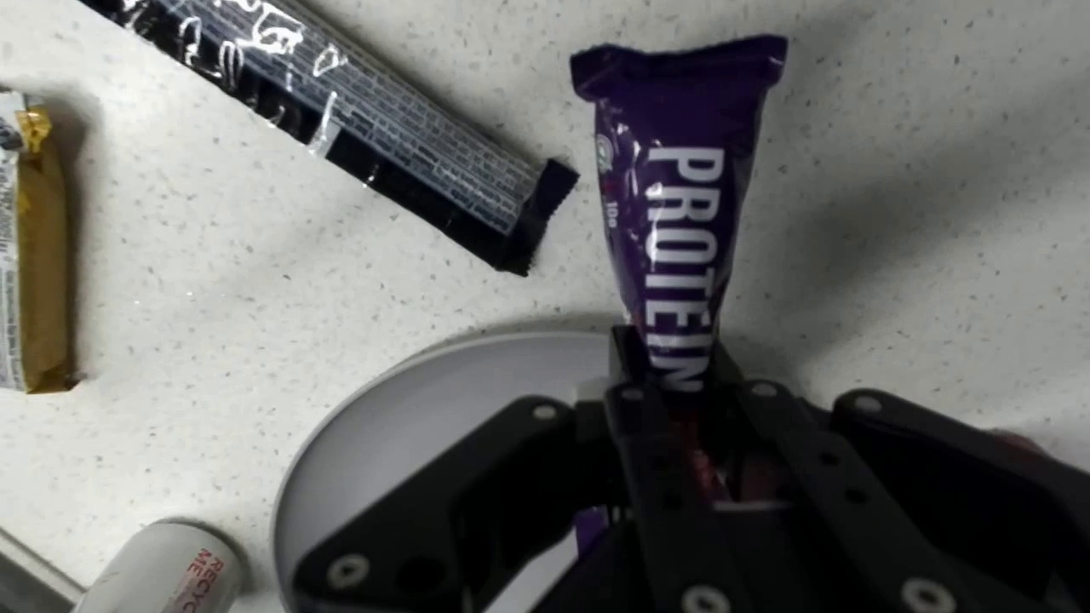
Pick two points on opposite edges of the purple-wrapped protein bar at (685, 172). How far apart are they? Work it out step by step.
Physical size ≈ 7.3 cm
Endpoints: (678, 53), (700, 389)
Apparent size = √((700 − 678)² + (389 − 53)²) = 337 px
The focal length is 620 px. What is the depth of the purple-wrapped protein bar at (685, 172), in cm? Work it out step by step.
Depth = focal length × physical size ÷ apparent size = 620 × 7.3 ÷ 337 = 13.4 cm
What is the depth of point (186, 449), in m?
0.281
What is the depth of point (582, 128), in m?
0.221
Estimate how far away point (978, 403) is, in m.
0.270
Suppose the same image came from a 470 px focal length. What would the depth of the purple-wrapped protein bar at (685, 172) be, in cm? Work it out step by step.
Depth = focal length × physical size ÷ apparent size = 470 × 7.3 ÷ 337 = 10.2 cm
